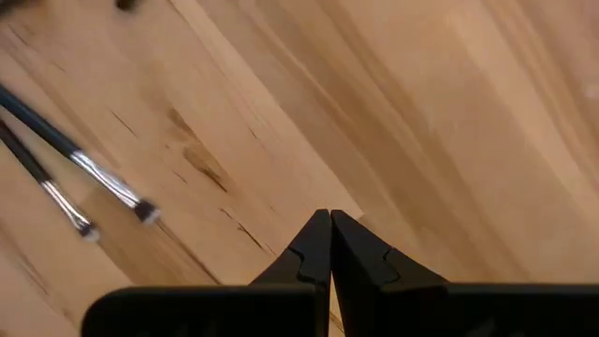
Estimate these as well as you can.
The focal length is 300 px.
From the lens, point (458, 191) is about 6.1 inches away.
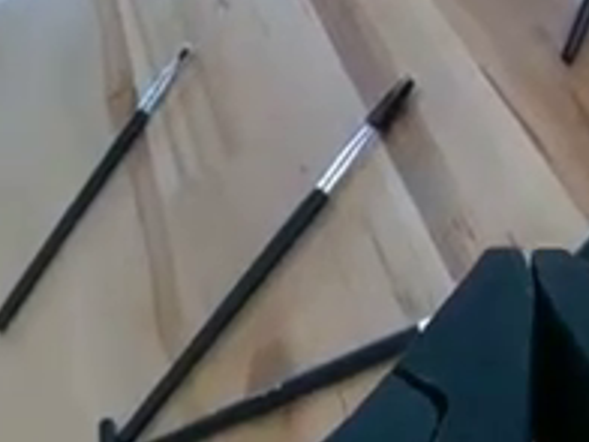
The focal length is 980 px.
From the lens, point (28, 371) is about 14.7 inches away.
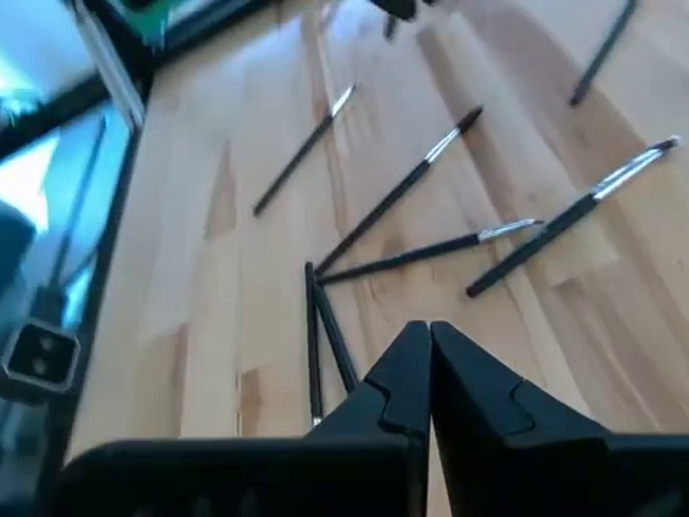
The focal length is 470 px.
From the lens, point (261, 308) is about 12.2 inches away.
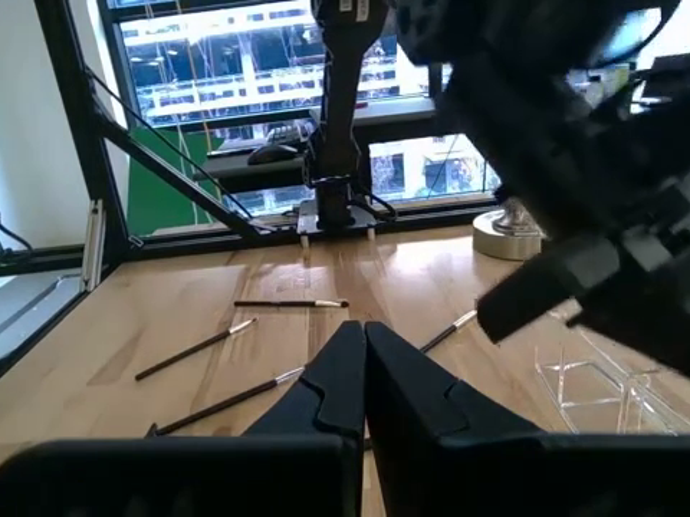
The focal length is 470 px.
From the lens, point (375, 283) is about 23.0 inches away.
